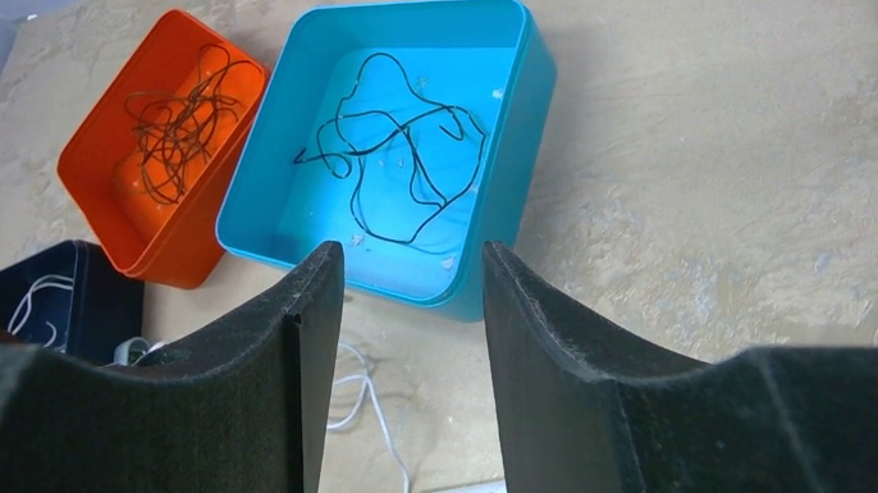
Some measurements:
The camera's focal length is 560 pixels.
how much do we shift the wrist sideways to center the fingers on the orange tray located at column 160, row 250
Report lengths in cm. 18.2cm to the left.
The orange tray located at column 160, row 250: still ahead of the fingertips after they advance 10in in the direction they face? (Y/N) N.
